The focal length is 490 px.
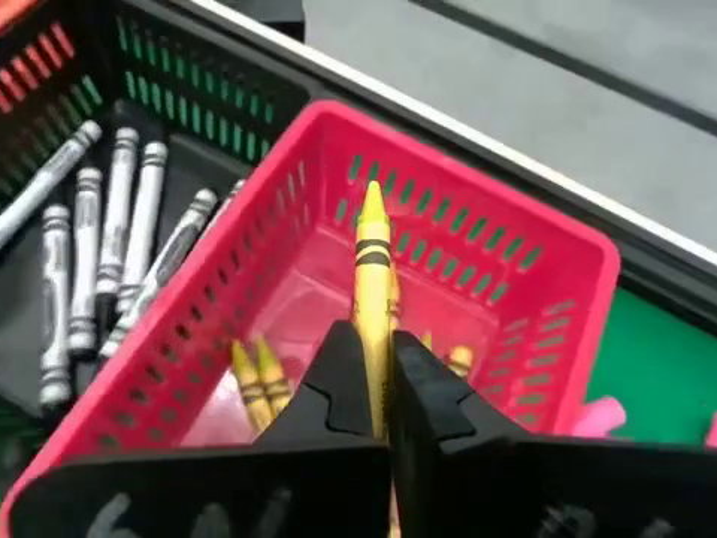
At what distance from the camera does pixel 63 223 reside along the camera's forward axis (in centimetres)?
19.0

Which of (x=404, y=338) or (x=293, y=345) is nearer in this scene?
(x=404, y=338)

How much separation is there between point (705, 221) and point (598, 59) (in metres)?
0.558

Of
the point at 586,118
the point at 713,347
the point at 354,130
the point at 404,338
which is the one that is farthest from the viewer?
the point at 586,118

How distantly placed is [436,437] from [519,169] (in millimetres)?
192

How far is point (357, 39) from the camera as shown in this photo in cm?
135.3

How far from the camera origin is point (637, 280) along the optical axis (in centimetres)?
21.6

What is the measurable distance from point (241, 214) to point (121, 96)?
0.113 m

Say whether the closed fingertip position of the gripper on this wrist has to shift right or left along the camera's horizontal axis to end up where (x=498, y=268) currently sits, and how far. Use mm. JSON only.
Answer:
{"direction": "right", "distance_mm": 49}

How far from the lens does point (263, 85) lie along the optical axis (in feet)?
0.613

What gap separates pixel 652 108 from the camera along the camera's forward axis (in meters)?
1.357

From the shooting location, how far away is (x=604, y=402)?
0.186 meters

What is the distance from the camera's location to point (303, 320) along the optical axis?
0.191 meters

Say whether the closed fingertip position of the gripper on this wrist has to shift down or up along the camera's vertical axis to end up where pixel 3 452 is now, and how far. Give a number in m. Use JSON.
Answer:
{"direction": "down", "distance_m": 0.031}

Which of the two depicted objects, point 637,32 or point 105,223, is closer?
point 105,223

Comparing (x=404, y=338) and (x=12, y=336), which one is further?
(x=12, y=336)

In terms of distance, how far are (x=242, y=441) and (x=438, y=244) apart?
0.338ft

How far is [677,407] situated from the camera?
200 mm

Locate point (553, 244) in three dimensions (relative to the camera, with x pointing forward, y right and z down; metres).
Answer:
(0.169, 0.066, -0.008)

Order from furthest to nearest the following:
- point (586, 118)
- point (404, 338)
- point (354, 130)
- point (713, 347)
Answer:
point (586, 118) → point (713, 347) → point (354, 130) → point (404, 338)

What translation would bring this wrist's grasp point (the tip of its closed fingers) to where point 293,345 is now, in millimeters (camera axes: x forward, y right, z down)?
(76, -29, 11)

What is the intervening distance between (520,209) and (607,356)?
0.085 m

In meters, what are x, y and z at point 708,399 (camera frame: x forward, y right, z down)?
(0.204, 0.142, 0.053)

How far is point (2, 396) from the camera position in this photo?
0.162m

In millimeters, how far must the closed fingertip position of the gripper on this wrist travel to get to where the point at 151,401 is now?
77

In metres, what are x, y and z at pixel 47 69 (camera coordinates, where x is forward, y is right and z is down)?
(0.187, -0.126, -0.081)

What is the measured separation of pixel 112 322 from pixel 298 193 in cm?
8.7
